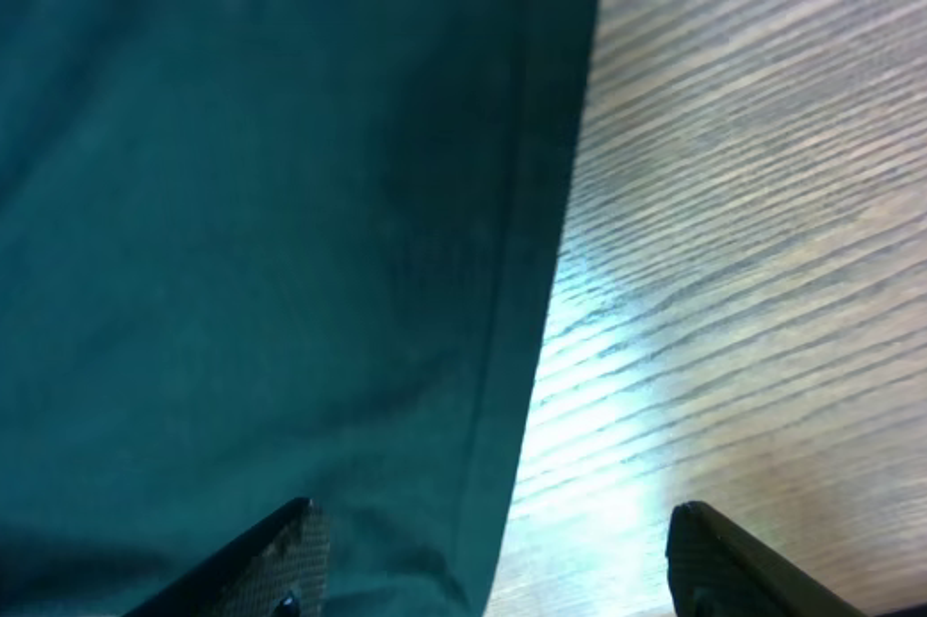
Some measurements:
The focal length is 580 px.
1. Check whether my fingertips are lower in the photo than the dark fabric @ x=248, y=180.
yes
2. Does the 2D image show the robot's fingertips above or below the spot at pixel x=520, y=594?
above
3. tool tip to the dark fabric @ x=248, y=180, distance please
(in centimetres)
11.5
